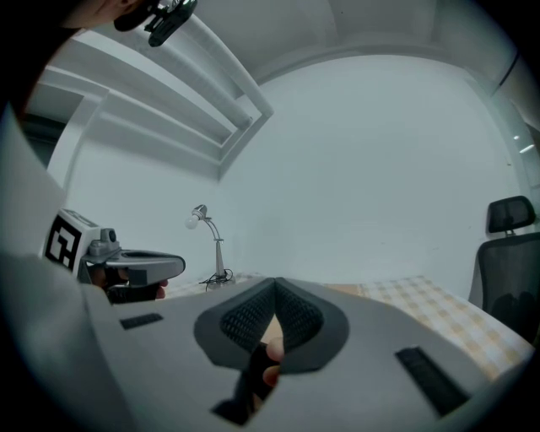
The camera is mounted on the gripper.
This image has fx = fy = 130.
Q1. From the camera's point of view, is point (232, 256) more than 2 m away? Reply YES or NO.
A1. NO

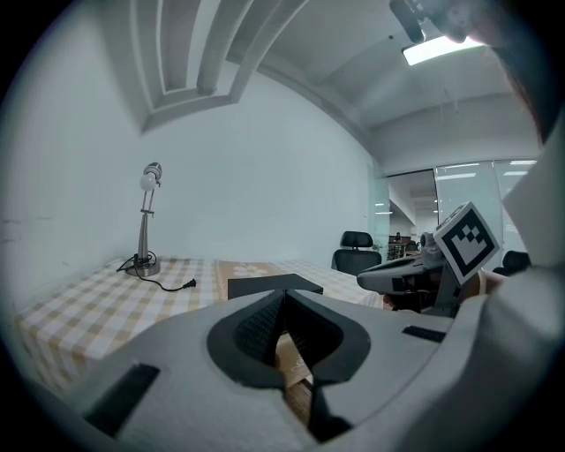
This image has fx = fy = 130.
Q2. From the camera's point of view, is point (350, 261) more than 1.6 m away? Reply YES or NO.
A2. NO

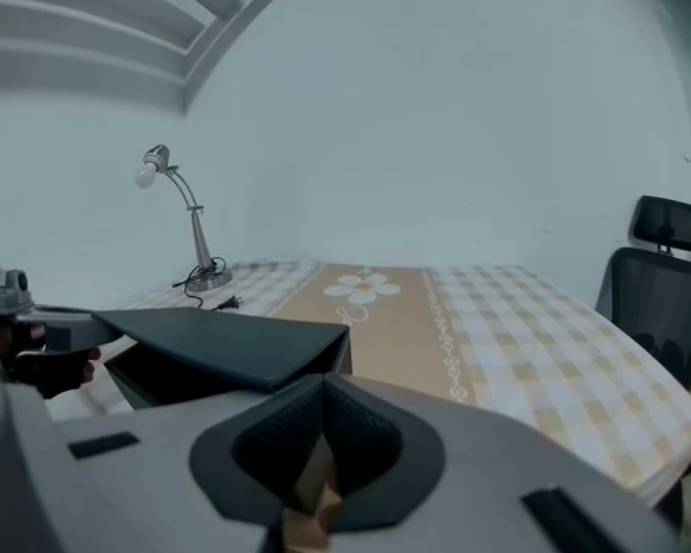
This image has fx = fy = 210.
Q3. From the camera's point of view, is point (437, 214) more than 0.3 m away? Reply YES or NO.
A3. YES

